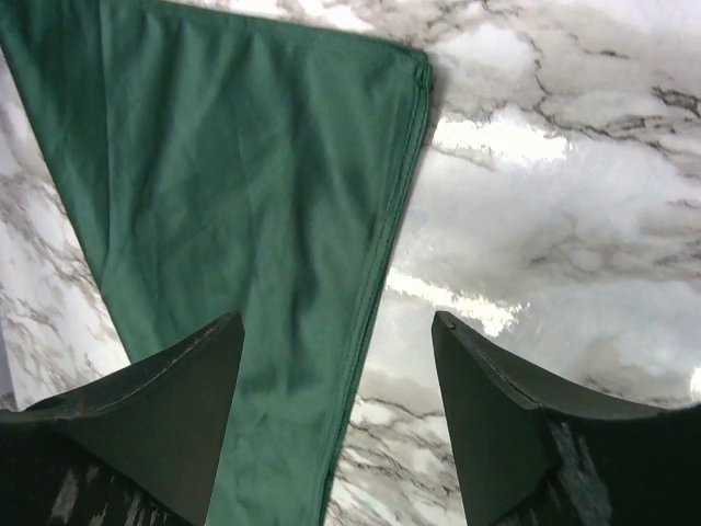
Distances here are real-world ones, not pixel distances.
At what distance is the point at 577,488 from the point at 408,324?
154mm

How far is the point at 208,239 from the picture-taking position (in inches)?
11.09

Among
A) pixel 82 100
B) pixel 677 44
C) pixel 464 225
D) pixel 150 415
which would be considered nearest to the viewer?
pixel 150 415

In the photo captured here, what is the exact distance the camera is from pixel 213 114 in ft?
0.83

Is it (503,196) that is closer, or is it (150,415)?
(150,415)

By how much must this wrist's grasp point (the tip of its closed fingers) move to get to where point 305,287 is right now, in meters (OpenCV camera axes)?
(-0.021, -0.007, 0.093)

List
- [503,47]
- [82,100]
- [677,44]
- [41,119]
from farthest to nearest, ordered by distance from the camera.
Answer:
[41,119] > [82,100] > [503,47] > [677,44]

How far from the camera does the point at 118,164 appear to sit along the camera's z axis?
0.32m

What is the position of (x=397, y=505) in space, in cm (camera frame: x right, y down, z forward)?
(2.5, 13.7, 24.4)

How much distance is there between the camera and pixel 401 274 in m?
0.21

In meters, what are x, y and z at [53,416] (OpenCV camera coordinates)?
(-0.044, 0.022, 0.063)

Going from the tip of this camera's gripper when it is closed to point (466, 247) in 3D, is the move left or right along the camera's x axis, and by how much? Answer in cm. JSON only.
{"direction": "right", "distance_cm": 5.5}

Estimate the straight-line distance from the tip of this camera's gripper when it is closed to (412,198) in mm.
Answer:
75

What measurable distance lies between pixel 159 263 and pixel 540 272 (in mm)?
266

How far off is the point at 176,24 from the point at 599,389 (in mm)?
291

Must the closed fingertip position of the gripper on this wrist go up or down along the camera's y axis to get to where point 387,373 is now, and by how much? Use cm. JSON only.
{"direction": "down", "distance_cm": 3.7}

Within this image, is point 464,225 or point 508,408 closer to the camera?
point 508,408

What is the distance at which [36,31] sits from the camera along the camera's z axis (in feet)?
1.13

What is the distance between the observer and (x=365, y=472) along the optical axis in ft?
0.83

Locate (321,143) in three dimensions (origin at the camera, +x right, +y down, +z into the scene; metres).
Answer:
(-0.016, -0.060, 0.212)

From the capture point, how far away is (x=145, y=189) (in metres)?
0.31

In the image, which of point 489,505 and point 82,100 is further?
point 82,100

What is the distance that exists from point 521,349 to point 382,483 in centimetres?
12.3

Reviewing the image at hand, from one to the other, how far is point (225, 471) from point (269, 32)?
1.019 feet

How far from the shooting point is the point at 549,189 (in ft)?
0.53

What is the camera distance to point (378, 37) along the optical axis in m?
0.19
